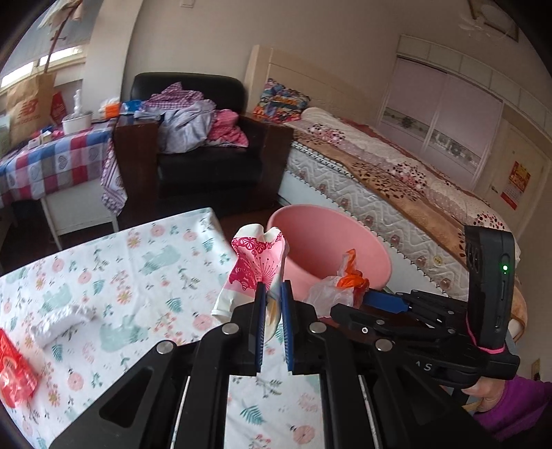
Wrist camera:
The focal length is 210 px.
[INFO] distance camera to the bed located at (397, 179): 957 mm
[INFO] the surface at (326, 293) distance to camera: 191 mm
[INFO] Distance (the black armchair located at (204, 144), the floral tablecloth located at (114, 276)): 941 mm
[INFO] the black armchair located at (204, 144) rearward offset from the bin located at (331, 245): 532 mm
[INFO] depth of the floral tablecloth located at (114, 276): 223 mm
